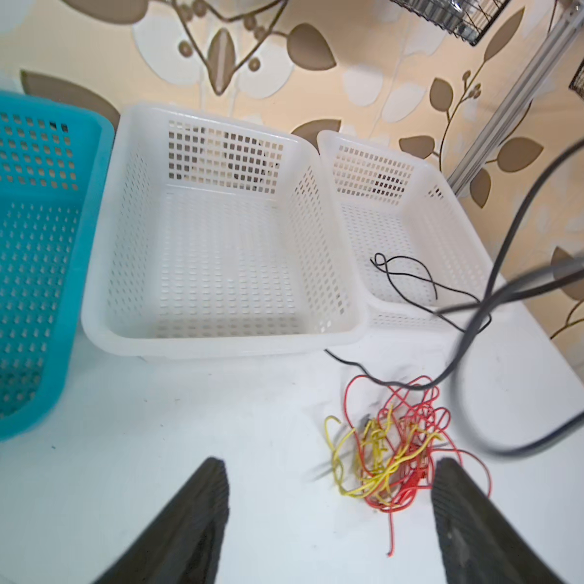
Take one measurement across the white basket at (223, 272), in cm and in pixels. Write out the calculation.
Actual span ≈ 25.8 cm
Opposite edges: (98, 223), (350, 262)
Apparent span = √((350 - 98)² + (262 - 223)²) = 255 px
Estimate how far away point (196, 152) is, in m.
0.479
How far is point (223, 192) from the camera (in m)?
0.523
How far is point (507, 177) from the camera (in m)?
0.742
